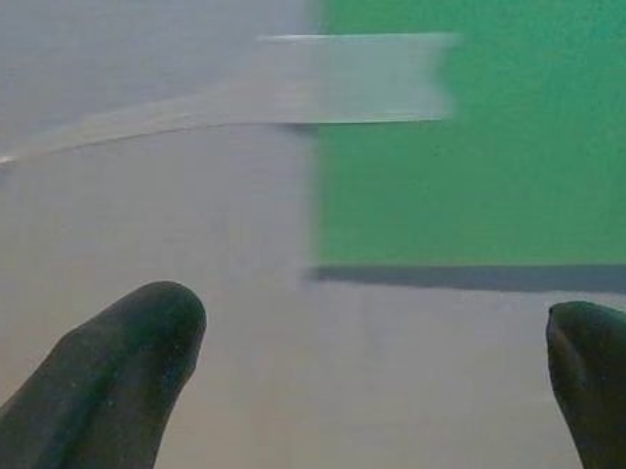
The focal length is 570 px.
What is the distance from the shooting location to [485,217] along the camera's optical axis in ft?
1.009

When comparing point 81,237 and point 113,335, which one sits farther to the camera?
point 81,237

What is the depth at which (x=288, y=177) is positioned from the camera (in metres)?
0.292

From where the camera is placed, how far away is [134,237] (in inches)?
12.20

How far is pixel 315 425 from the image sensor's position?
0.413 m

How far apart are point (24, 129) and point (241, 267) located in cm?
12.8

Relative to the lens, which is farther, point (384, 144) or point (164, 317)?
point (384, 144)

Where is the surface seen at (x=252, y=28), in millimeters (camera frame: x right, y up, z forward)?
(-26, 88, 250)

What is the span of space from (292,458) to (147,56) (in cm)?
31.6

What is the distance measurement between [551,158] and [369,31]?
115 millimetres

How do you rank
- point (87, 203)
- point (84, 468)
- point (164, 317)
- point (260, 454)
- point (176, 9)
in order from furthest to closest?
point (260, 454)
point (87, 203)
point (176, 9)
point (164, 317)
point (84, 468)

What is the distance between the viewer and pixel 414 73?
0.261 metres

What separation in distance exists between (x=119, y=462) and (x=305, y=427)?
0.362m

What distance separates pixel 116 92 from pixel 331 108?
98 mm

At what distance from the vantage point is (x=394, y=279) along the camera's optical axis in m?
0.332

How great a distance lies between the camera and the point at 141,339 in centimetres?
7.9

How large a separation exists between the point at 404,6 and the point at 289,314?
0.185 meters

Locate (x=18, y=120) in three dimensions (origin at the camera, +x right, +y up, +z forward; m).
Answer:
(-0.137, 0.053, 0.269)

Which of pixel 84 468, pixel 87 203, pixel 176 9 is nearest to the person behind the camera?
pixel 84 468

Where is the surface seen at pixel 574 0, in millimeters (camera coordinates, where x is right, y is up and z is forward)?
(112, 100, 246)

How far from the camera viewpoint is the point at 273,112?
27.2 centimetres

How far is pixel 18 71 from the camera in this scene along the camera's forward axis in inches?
10.08

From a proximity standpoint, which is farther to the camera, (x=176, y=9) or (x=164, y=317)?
(x=176, y=9)
